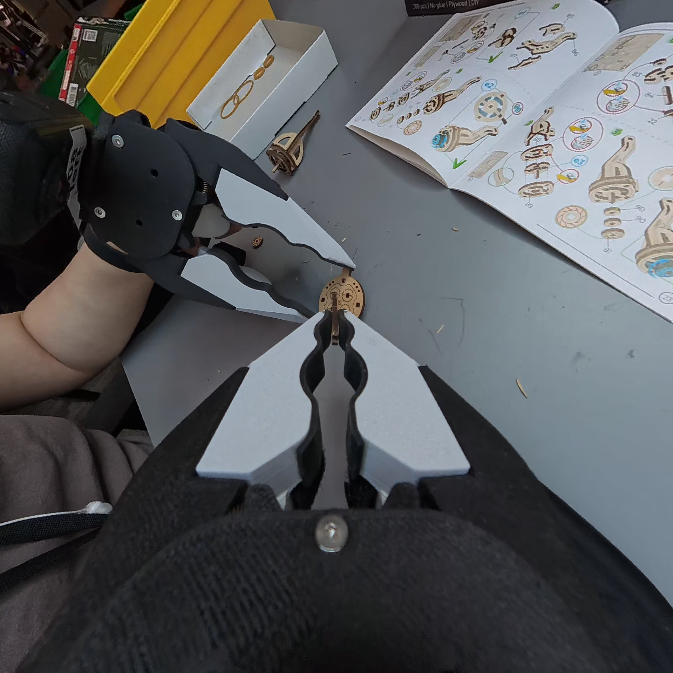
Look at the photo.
The camera sees the white tray at (291, 83) at a depth of 32.3 cm.
Between pixel (486, 365) and the disc at (342, 297), the nearer to the camera turns out to be pixel (486, 365).
The distance of the disc at (342, 297) from the white tray at (291, 83) is about 28.7 cm.
